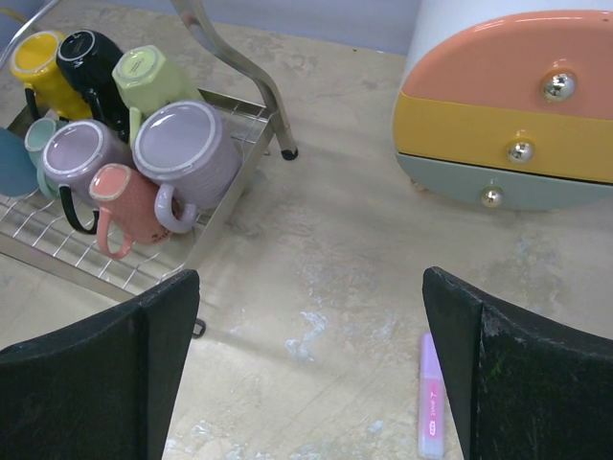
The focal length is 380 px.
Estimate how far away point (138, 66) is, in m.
0.407
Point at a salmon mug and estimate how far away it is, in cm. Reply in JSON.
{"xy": [124, 194], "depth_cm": 37.6}
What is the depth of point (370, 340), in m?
0.416
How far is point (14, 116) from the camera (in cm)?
63.7
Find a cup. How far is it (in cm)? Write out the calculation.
Pixel: (83, 146)
Endpoints: (62, 204), (105, 126)
Size in pixels = √((105 - 62)² + (204 - 126)²) = 89 px
Real size ≈ 9.8 cm
Distance from the camera = focal length · real size / size in pixels = 380 · 9.8 / 89 = 41.8 cm
